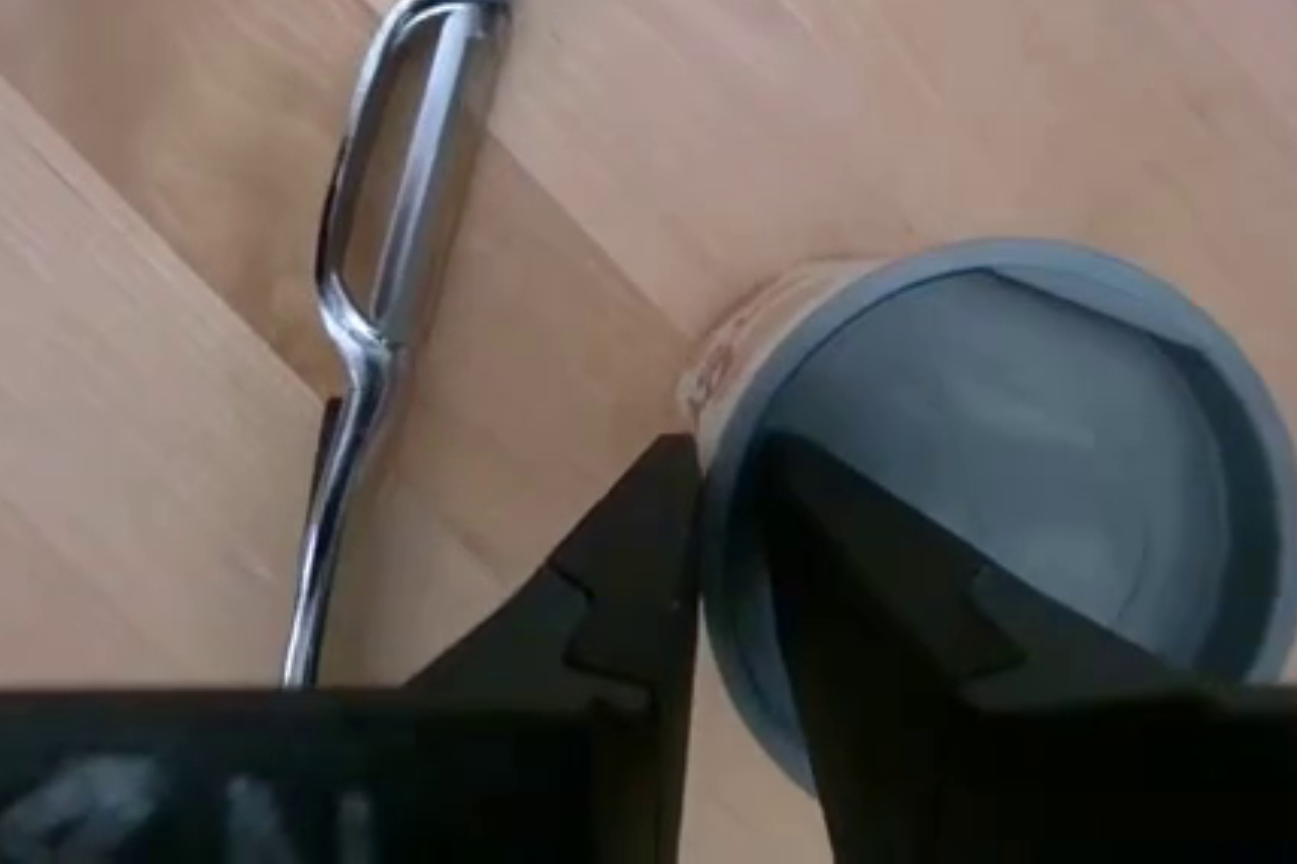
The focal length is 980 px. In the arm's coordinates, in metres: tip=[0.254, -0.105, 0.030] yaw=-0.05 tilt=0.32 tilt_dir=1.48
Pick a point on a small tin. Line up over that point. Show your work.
Small tin: pixel (992, 486)
Going straight down, the gripper lands at: (718, 425)
Offset right in the picture: about 0.030 m
Offset up in the picture: about -0.001 m
Picture right, in the arm's axes = (cos(yaw), sin(yaw)) = (cos(-0.05), sin(-0.05)) = (0.999, -0.050)
Picture up, in the arm's axes = (-sin(yaw), cos(yaw)) = (0.050, 0.999)
Move = offset right * picture right + offset up * picture up = 0.030 * (0.999, -0.050) + (-0.001) * (0.050, 0.999) = (0.030, -0.002) m
Goal = tip + move = (0.254, -0.105) + (0.030, -0.002) = (0.284, -0.107) m
Distance to move = sqrt(0.030^2 + (-0.002)^2) = 0.030 m
Lined up to begin with (within 0.02 m)? 0.030 >= 0.02, so no
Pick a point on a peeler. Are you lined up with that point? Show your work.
Peeler: pixel (380, 228)
Going straight down, the gripper lands at: (718, 425)
Offset right in the picture: about -0.052 m
Offset up in the picture: about 0.030 m
Picture right, in the arm's axes = (cos(yaw), sin(yaw)) = (cos(-0.05), sin(-0.05)) = (0.999, -0.050)
Picture up, in the arm's axes = (-sin(yaw), cos(yaw)) = (0.050, 0.999)
Move = offset right * picture right + offset up * picture up = -0.052 * (0.999, -0.050) + 0.030 * (0.050, 0.999) = (-0.050, 0.033) m
Goal = tip + move = (0.254, -0.105) + (-0.050, 0.033) = (0.204, -0.072) m
Distance to move = sqrt((-0.050)^2 + 0.033^2) = 0.060 m
Lined up (within 0.02 m)? 0.060 >= 0.02, so no
